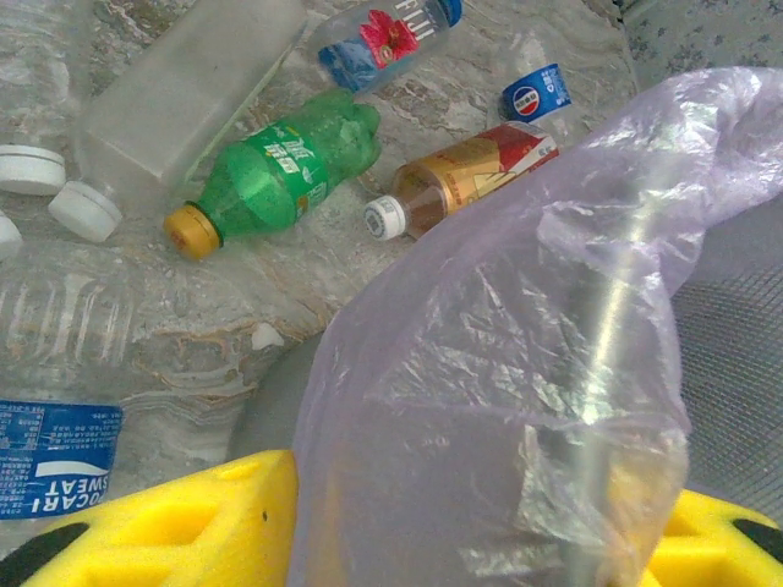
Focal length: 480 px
- Splitting the image with a vertical line between the blue-capped bottle seen at (534,97) and the green bottle seen at (273,176), is the blue-capped bottle seen at (534,97) in the left or right part?
- right
- If this photo were rotated 180 degrees, would the blue-capped bottle seen at (534,97) end up to the left or right of the white cap seen at (80,207)?
- left
- Splitting the image with a vertical line between the white cap seen at (80,207) and the green bottle seen at (273,176), is the green bottle seen at (273,176) in the left or right part?
- right
